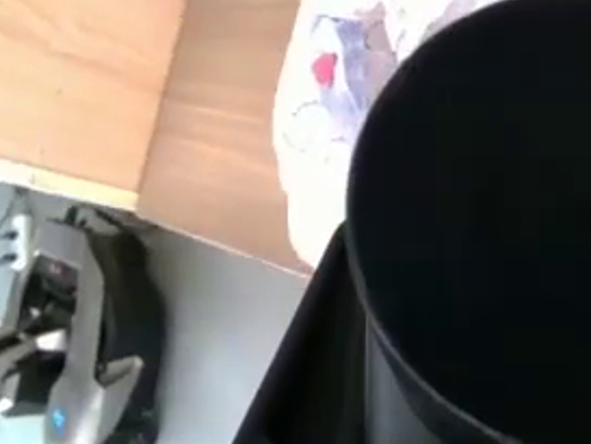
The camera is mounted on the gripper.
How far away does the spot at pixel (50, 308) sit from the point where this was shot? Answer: about 82.4 in
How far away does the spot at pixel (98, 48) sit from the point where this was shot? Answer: about 31.9 in
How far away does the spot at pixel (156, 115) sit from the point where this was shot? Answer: about 33.6 in
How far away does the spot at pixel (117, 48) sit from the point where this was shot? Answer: about 32.4 in
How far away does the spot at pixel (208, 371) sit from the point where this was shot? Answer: about 73.6 in
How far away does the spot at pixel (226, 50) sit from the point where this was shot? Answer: about 30.4 in
